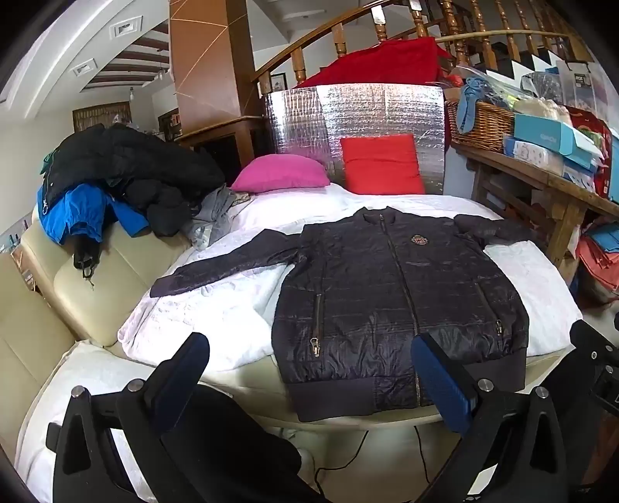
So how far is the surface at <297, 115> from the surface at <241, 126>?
Approx. 13.0in
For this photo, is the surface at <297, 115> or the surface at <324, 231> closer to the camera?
The surface at <324, 231>
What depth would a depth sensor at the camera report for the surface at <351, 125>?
Approx. 44.5in
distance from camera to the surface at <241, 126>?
Approx. 39.9in
